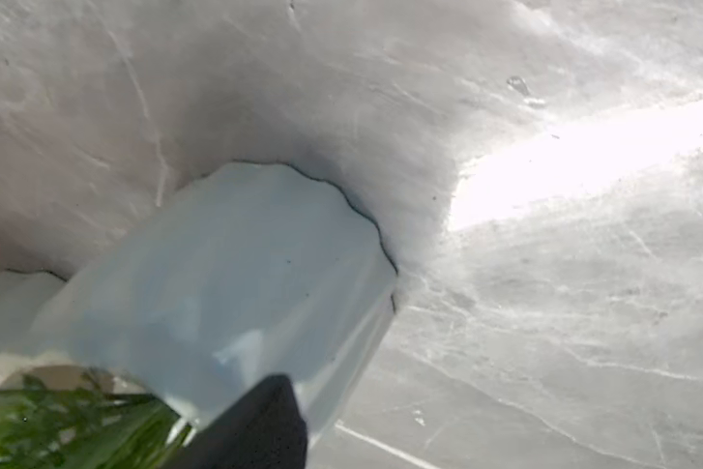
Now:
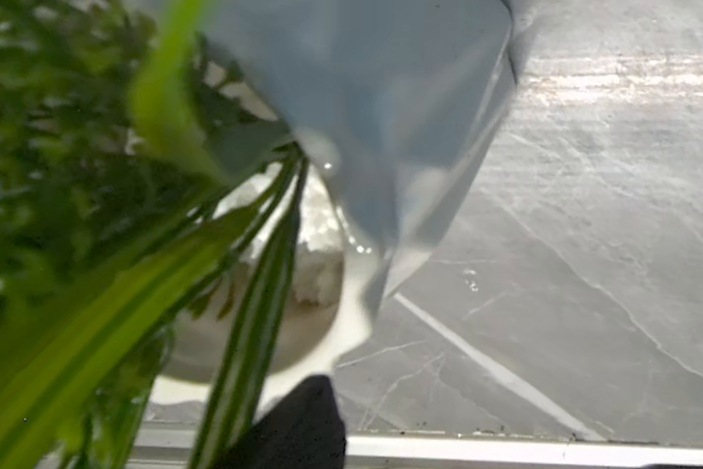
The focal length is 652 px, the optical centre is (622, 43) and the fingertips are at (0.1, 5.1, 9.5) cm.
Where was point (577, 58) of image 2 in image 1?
[433, 244]
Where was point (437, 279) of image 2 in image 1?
[394, 423]
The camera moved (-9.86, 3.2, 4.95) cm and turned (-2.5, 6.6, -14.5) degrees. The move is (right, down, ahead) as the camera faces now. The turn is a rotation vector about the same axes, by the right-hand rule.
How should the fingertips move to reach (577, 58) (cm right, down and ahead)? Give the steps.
In image 1: (433, 244)
Lens distortion: small
Without the rotation = (433, 244) rotated by (2.5, -6.6, 14.5) degrees = (309, 157)
Shift in x = 309 - 577 = -268 px
Pixels from centre = 309 - 622 = -313 px
Depth = (focal length * move right - pixels from centre * move ahead) / shift = (652 * (-9.86) - (-313) * 4.95) / (-268) = (-6428.72 - (-1549.35)) / (-268) = -4879.37 / (-268) = 18.2 cm
Right of the camera = (x - centre x) * depth / focal length = (577 - 622) * 18.2 / 652 = -1.3 cm
Down from the camera = (y - centre y) * depth / focal length = (58 - 43) * 18.2 / 652 = 0.4 cm
From the fingertips = (right, down, depth) - fingertips = (-1.3, 0.4, 18.2) - (0.1, 5.1, 9.5) = (-1.4, -4.7, 8.7) cm
Would closing now pinch that exact spot? no
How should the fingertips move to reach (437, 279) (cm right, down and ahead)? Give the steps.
In image 1: (394, 423)
Lens distortion: small
Without the rotation = (394, 423) rotated by (2.5, -6.6, 14.5) degrees = (223, 326)
Shift in x = 223 - 437 = -214 px
Pixels from centre = 223 - 622 = -399 px
Depth = (focal length * move right - pixels from centre * move ahead) / shift = (652 * (-9.86) - (-399) * 4.95) / (-214) = (-6428.72 - (-1975.05)) / (-214) = -4453.67 / (-214) = 20.8 cm
Right of the camera ~ -5.9 cm
Down from the camera ~ 7.1 cm
From the fingertips = (right, down, depth) - fingertips = (-5.9, 7.1, 20.8) - (0.1, 5.1, 9.5) = (-6.0, 2.0, 11.3) cm
Would closing now pinch that exact spot? no
